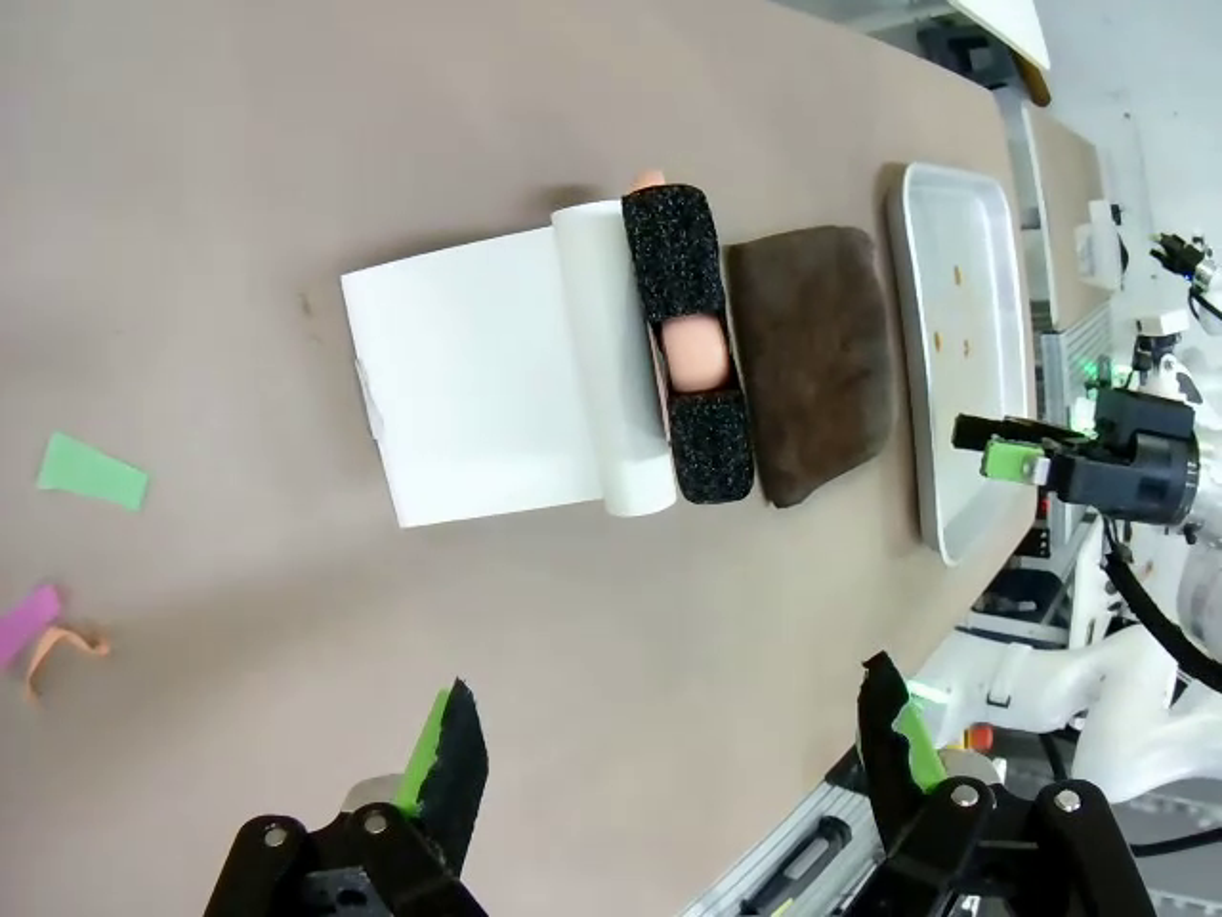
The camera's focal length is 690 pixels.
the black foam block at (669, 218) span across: 21 millimetres
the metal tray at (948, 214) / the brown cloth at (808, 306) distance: 306 millimetres
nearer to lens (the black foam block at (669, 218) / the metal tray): The black foam block
